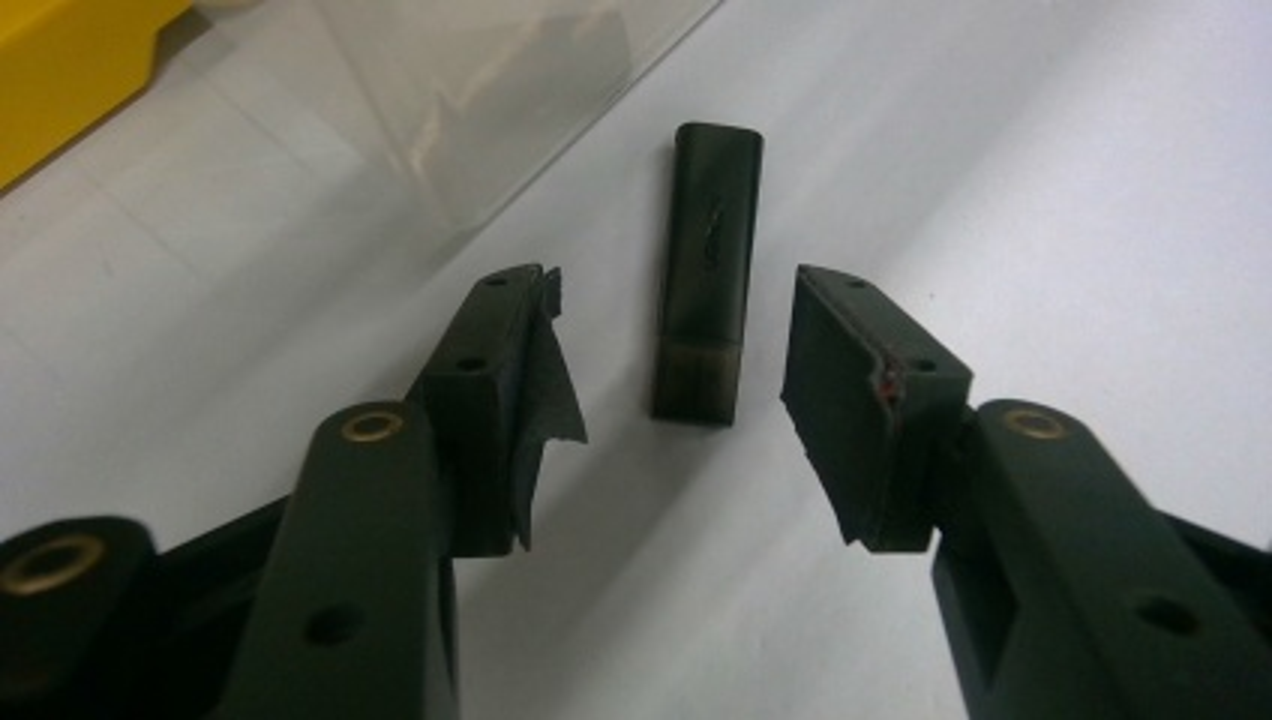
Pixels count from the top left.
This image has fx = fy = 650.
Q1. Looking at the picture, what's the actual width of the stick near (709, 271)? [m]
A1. Maybe 0.016 metres.

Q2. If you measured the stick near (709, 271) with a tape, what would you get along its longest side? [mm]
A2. I make the stick near (709, 271) about 60 millimetres.

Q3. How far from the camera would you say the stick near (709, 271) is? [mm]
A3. About 127 millimetres from the camera.

